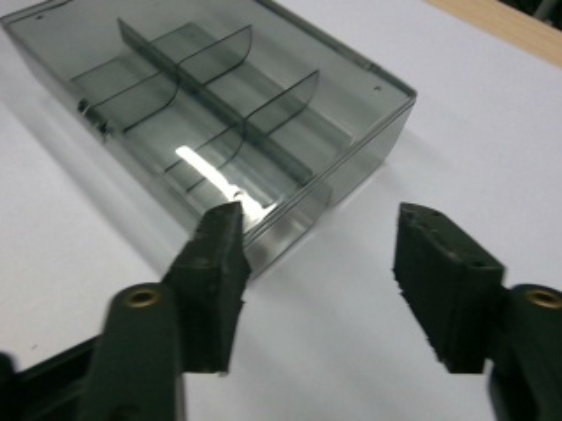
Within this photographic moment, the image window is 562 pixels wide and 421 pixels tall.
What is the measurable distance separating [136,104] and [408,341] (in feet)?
0.62

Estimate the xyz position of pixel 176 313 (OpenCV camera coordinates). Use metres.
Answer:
(-0.018, 0.018, 0.066)

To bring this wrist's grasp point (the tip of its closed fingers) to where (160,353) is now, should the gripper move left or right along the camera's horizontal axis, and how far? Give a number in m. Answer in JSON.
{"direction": "left", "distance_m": 0.029}

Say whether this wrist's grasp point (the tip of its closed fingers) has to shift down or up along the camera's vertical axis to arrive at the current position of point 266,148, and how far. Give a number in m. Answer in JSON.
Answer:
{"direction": "up", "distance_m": 0.040}

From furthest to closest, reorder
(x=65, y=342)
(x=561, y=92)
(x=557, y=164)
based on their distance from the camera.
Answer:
(x=561, y=92), (x=557, y=164), (x=65, y=342)

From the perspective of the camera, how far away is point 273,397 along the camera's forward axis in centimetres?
15.7

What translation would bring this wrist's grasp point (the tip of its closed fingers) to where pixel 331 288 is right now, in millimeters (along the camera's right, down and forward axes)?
(13, 31, 70)

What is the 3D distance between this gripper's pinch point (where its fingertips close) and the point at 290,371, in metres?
0.08

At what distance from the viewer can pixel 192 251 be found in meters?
0.08

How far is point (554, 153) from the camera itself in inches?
9.27

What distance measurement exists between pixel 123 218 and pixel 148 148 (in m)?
0.05

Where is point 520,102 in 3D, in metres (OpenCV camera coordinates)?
(0.166, -0.075, 0.258)

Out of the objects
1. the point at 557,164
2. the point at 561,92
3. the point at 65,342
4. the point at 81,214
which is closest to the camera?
the point at 65,342

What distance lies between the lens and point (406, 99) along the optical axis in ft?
0.62

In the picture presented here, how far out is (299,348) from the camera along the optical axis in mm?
168

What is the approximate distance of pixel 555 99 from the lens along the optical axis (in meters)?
0.26

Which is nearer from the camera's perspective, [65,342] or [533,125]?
[65,342]

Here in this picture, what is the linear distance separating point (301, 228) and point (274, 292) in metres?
0.03

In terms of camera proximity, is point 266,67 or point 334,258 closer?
point 334,258

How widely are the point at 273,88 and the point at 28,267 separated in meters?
0.17

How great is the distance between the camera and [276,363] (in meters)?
0.16

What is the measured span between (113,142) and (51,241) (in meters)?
0.06

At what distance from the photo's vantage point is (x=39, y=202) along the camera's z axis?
19.9 cm

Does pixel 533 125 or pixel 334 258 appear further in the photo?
pixel 533 125

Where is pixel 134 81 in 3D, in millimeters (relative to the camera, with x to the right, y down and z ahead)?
(-95, -84, 248)

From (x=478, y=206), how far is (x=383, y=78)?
89mm

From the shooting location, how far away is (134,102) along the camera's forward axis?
216 mm
